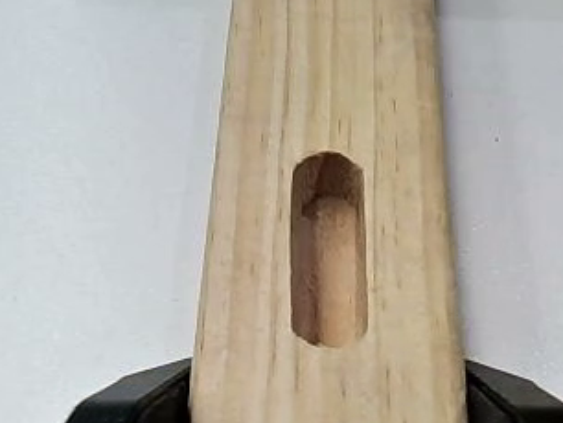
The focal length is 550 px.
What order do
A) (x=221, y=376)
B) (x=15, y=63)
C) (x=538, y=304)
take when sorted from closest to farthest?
(x=221, y=376) → (x=538, y=304) → (x=15, y=63)

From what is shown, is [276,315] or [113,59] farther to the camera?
[113,59]

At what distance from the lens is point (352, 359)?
0.077 meters

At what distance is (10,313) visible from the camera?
0.375ft

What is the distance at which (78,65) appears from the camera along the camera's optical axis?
15.4 cm

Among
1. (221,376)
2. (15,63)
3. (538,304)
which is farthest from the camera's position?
(15,63)

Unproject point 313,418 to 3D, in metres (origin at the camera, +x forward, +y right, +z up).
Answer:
(0.072, 0.004, -0.028)

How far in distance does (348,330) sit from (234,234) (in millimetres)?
24

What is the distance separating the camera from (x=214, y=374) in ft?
0.258

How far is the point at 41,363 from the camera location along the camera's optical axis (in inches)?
4.26

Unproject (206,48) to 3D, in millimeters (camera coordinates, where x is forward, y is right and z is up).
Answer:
(157, -18, 40)

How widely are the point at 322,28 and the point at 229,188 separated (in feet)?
0.131

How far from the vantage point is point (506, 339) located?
0.105 metres

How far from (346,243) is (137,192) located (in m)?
0.056

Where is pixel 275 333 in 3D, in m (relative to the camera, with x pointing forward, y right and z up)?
(0.081, -0.001, -0.018)

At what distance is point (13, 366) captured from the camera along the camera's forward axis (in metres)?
0.108

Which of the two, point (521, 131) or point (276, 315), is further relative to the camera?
point (521, 131)

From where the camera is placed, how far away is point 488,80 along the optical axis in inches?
5.80

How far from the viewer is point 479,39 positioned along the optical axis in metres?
0.155

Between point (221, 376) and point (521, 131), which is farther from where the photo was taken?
point (521, 131)

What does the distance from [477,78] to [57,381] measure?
0.120m

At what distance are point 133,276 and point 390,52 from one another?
0.068 m
